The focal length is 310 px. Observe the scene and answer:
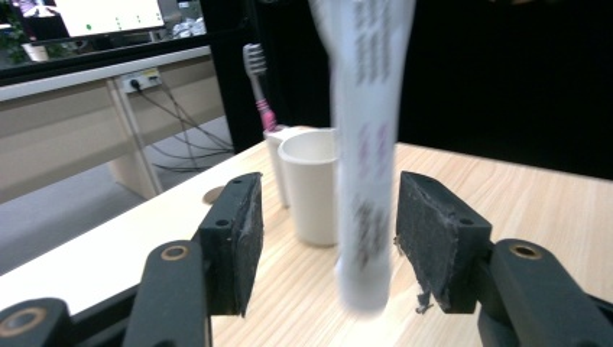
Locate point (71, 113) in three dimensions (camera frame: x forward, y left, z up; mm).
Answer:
(1276, 963, 247)

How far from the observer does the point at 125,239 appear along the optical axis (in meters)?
0.364

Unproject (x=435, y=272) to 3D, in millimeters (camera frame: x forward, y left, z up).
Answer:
(81, -34, -26)

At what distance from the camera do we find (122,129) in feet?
4.747

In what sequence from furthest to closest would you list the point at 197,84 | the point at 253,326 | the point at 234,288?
the point at 197,84
the point at 253,326
the point at 234,288

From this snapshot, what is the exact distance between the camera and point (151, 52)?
1009mm

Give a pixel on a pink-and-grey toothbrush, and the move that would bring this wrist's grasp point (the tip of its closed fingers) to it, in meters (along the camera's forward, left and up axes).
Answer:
(255,77), offset (0.208, 0.062, 0.106)

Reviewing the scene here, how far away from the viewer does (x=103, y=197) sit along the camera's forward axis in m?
1.839

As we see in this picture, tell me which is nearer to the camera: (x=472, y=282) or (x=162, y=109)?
(x=472, y=282)

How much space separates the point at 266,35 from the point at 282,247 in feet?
3.702

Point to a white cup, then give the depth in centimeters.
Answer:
(311,185), 27.4 centimeters

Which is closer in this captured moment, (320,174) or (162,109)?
(320,174)

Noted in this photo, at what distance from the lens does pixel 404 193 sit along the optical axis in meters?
0.108

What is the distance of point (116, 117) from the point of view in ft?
4.644

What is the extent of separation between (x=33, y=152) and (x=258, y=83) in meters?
1.345

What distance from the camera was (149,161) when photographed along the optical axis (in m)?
1.604

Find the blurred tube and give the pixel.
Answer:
(366, 180)

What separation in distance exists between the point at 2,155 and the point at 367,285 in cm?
153.4

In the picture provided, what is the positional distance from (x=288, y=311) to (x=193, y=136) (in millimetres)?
2286

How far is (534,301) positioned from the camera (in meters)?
0.053
